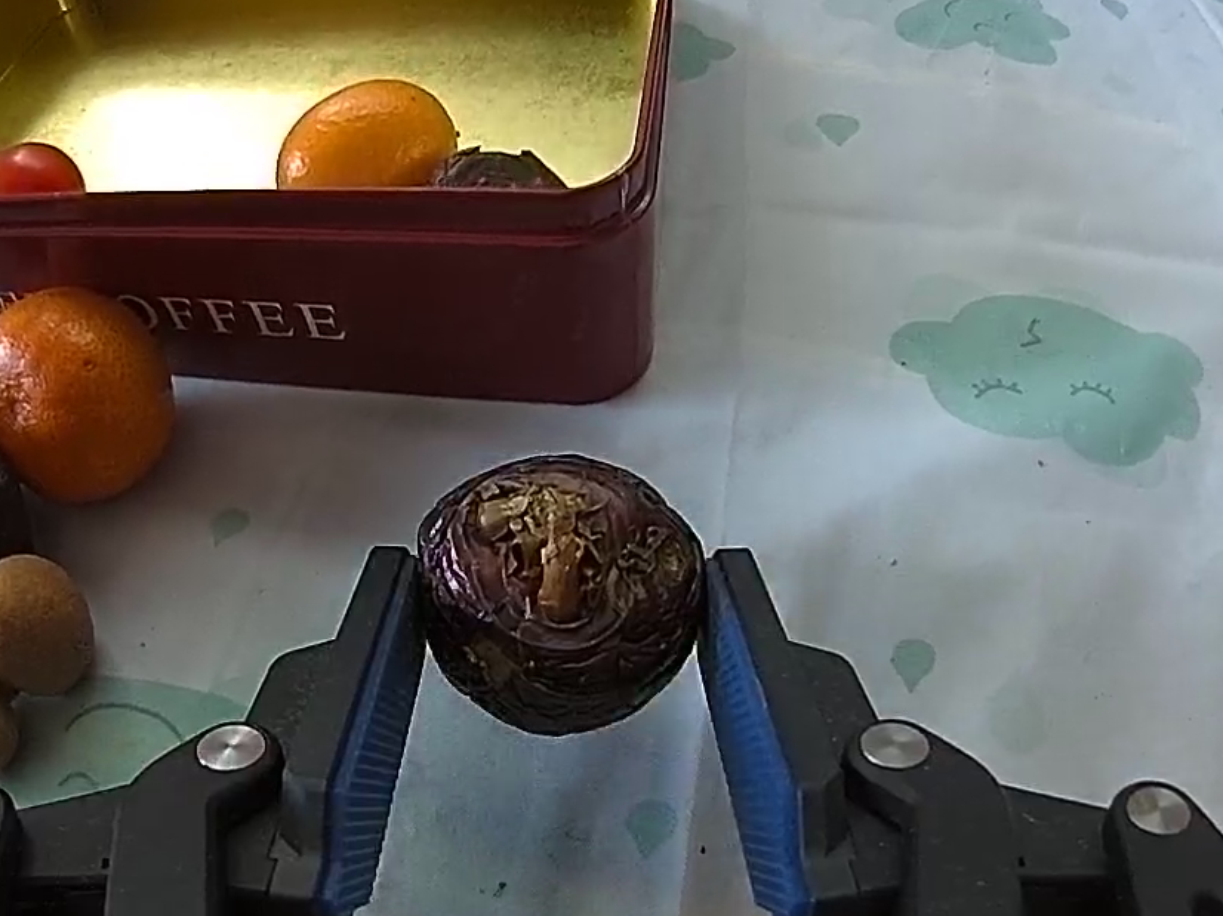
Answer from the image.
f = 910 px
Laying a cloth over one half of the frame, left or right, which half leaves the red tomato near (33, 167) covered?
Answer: left
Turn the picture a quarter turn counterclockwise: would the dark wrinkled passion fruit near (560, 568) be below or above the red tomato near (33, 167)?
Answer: above
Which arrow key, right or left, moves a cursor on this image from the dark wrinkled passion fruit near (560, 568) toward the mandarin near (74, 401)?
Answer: left
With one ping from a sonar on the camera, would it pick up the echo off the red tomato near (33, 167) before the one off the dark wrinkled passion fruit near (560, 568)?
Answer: no
